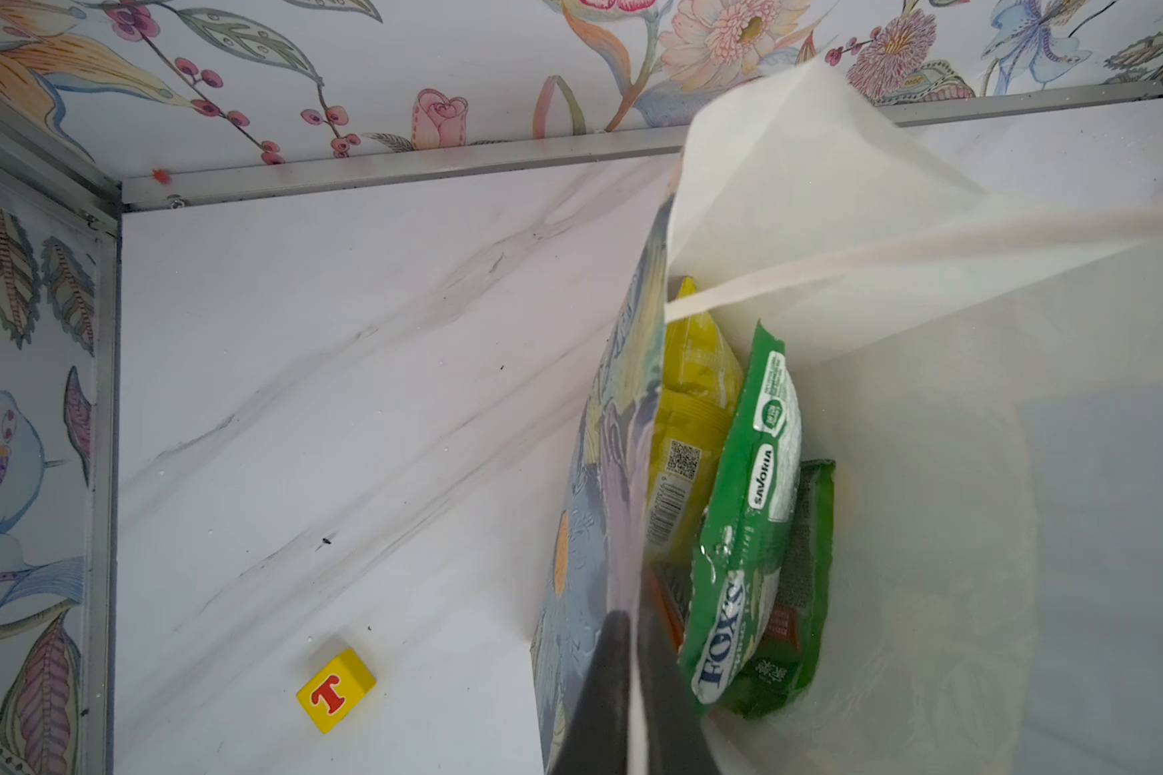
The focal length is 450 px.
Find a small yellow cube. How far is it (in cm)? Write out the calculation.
Position in the image: (340, 686)
Edge pixels: (320, 672), (352, 708)
Span in the image = √((352 - 320)² + (708 - 672)²) = 48 px
Physical span ≈ 2.9 cm
Depth = focal length · physical span / span in the image = 450 · 2.9 / 48 = 27.2 cm
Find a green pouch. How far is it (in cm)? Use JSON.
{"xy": [740, 550], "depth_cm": 16.2}
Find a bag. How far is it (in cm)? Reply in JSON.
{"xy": [1051, 636], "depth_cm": 13.7}
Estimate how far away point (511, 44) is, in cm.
35.2
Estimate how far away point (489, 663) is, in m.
0.31
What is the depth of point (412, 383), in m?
0.34
